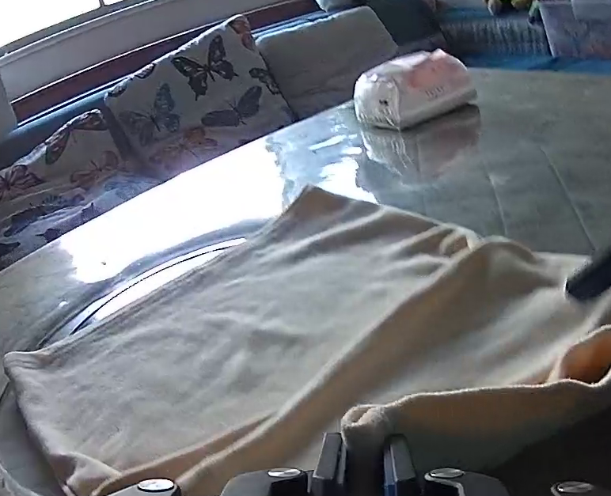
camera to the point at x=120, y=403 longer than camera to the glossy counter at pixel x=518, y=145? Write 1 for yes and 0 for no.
0
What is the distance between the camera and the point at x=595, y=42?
Roughly 198 centimeters.
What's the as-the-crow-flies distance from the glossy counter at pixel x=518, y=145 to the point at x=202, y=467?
Roughly 42 centimeters.
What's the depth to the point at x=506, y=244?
Roughly 30 centimeters.
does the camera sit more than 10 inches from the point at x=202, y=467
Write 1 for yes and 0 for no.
0
